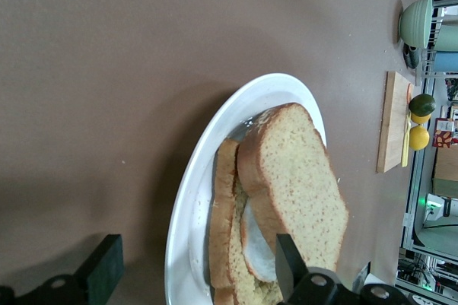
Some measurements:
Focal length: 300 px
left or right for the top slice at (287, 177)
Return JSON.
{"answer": "right"}
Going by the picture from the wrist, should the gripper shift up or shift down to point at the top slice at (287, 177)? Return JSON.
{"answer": "up"}
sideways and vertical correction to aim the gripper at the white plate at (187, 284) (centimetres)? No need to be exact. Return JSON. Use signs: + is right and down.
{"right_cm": -1, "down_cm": 4}
